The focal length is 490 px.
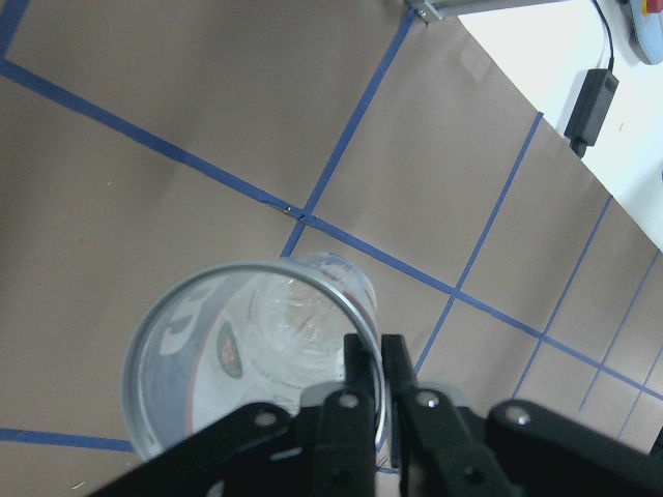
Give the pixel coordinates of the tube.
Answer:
(248, 361)

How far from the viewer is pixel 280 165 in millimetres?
407

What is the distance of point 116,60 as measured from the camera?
1.046 feet

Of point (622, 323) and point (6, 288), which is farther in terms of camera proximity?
point (622, 323)

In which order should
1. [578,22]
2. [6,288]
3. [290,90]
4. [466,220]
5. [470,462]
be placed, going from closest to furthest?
[470,462] → [6,288] → [290,90] → [466,220] → [578,22]

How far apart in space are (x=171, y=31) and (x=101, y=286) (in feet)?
0.617

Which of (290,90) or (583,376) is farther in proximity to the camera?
(583,376)

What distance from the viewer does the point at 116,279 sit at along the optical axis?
1.180 ft

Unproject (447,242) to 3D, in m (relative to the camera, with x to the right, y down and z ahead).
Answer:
(0.121, -0.005, 0.550)

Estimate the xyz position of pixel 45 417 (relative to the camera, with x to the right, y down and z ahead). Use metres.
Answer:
(-0.220, 0.128, 0.360)

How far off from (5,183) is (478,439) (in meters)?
0.324

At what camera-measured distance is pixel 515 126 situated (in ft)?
1.832

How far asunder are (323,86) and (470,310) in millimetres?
346

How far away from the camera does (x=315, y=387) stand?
0.124m

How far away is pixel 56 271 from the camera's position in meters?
0.335

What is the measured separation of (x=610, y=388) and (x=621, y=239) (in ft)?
1.063

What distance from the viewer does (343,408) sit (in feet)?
0.360

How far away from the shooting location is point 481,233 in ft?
1.897
